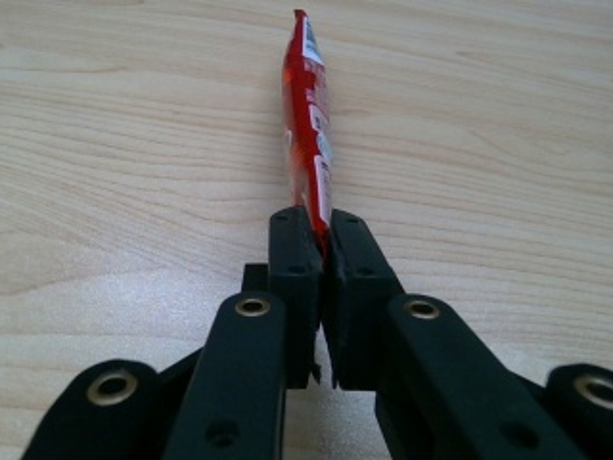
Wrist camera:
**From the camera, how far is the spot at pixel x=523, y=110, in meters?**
0.195 m

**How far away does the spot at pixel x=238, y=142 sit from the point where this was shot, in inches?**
6.5 in

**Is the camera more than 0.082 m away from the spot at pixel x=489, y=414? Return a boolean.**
false

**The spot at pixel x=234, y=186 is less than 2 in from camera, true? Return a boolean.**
false

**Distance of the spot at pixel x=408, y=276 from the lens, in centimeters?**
13.7 cm

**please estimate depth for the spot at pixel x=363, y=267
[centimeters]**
8.1 cm

